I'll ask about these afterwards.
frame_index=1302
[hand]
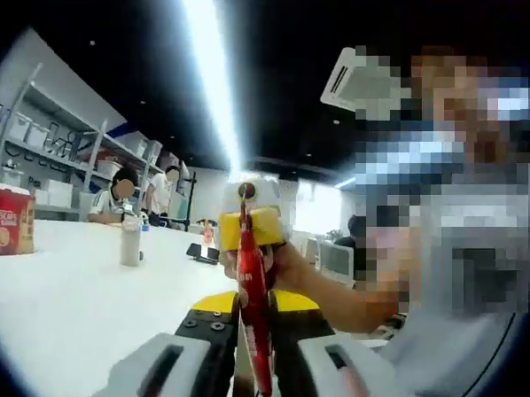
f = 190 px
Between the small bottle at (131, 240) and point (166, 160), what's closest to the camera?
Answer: the small bottle at (131, 240)
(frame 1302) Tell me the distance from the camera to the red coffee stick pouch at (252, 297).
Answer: 0.09 metres
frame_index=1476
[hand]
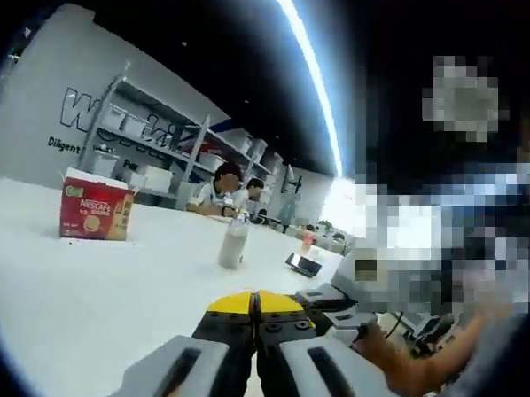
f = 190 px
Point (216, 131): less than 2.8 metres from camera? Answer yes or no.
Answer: no
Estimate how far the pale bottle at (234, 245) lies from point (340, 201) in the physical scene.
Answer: 4.74 metres
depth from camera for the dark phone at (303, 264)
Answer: 0.84 metres
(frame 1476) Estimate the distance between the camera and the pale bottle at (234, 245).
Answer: 0.63 metres
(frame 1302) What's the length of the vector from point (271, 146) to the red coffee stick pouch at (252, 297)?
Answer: 4.21 metres
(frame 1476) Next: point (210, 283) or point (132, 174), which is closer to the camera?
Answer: point (210, 283)
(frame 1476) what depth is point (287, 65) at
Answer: 1.95 metres
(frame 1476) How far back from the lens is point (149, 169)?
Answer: 2.07 metres
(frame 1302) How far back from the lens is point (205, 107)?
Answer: 2.82 metres
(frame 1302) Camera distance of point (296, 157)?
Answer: 4.43 metres
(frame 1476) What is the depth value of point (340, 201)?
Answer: 4.85 metres
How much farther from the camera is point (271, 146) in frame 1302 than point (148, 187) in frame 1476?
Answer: 2.01 metres
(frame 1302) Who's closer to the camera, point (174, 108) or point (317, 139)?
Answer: point (174, 108)
